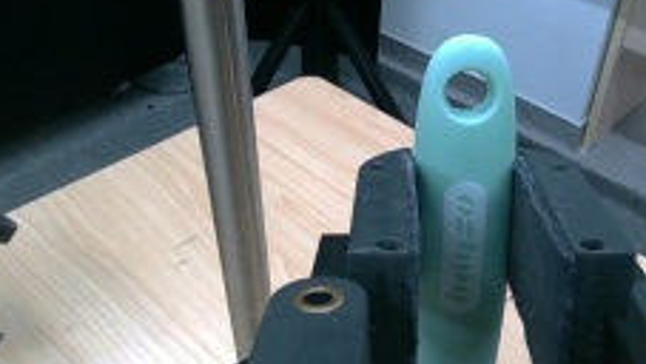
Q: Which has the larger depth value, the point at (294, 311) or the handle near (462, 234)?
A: the handle near (462, 234)
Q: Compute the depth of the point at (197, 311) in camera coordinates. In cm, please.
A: 53 centimetres
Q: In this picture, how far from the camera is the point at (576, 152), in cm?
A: 163 centimetres
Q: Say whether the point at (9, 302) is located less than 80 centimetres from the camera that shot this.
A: yes
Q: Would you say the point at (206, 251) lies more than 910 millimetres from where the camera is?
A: no
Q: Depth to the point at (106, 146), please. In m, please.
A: 1.74 metres
